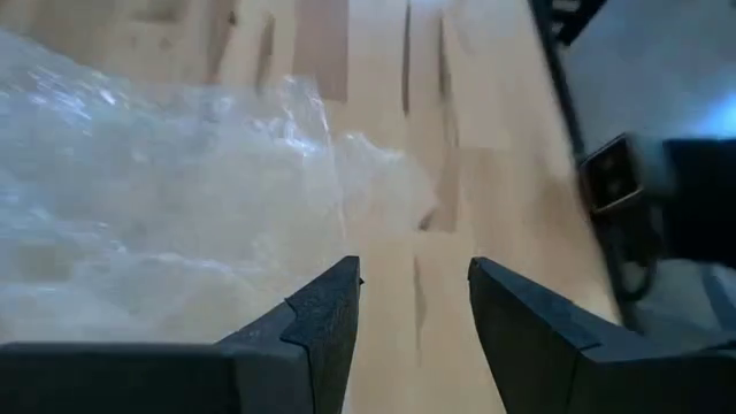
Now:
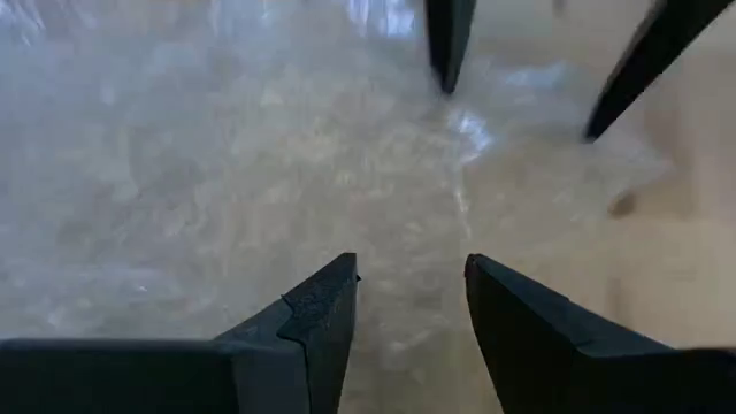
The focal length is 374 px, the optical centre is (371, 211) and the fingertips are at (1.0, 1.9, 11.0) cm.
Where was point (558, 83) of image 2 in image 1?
[399, 160]
